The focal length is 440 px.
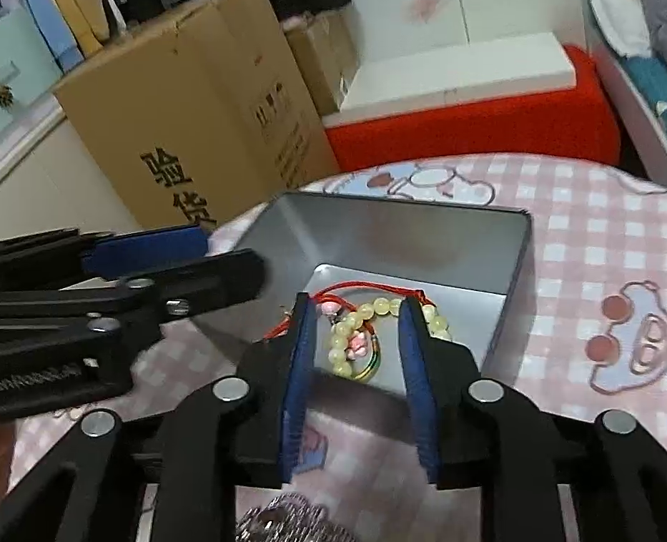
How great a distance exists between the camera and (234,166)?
33.16 inches

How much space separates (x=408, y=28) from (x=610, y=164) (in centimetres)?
72.8

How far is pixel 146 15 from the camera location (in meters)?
1.075

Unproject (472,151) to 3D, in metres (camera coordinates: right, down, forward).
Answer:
(0.360, -0.302, 1.069)

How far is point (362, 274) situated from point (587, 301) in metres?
0.134

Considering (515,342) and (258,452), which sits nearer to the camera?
(258,452)

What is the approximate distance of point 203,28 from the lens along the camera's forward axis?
0.663 metres

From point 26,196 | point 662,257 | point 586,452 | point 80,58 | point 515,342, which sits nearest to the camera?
point 586,452

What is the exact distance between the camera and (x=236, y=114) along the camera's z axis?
75.9 centimetres

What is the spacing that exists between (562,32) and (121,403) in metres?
1.399

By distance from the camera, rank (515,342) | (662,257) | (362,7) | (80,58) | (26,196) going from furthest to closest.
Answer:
1. (362,7)
2. (80,58)
3. (26,196)
4. (662,257)
5. (515,342)

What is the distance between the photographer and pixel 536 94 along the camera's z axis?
93.5 cm

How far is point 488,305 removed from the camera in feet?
0.743

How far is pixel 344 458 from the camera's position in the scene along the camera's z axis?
202mm

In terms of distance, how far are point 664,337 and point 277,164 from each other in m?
0.797

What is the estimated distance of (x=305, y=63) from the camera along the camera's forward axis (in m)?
1.021

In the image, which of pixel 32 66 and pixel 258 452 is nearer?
pixel 258 452

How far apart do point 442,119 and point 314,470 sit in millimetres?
984

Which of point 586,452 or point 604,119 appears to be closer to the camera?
point 586,452

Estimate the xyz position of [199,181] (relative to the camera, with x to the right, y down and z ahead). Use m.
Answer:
(-0.285, -0.183, 0.891)

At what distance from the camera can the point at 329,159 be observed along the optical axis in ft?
3.677

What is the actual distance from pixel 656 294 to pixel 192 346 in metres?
0.282

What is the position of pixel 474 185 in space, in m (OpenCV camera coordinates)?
(0.096, -0.056, 0.286)
